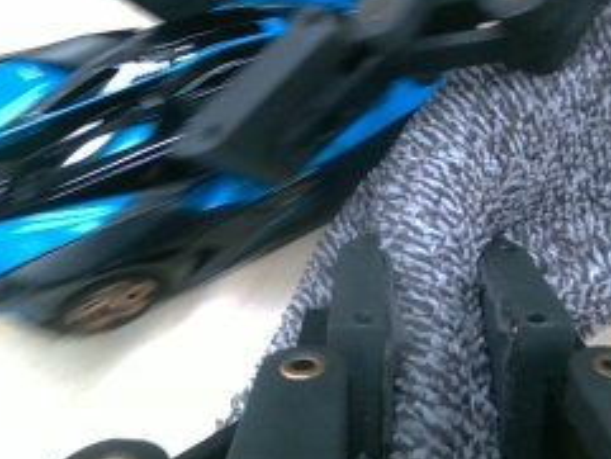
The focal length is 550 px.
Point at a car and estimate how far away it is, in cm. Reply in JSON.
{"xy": [34, 211], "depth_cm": 11.1}
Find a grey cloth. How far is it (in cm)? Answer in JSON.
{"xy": [604, 161], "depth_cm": 9.3}
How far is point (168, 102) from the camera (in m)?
0.117
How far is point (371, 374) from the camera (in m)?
0.069
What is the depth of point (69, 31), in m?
0.167
